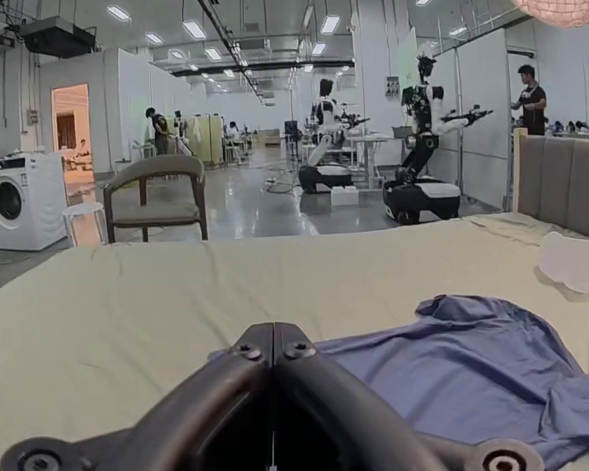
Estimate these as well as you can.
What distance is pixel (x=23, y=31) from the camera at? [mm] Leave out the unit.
4370

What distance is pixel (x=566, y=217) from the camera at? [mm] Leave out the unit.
1043

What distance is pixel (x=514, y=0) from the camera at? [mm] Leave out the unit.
1170

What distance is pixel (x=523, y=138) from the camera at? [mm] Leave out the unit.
1244

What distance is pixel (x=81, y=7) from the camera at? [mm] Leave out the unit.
5888

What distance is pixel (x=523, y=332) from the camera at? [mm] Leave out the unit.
582

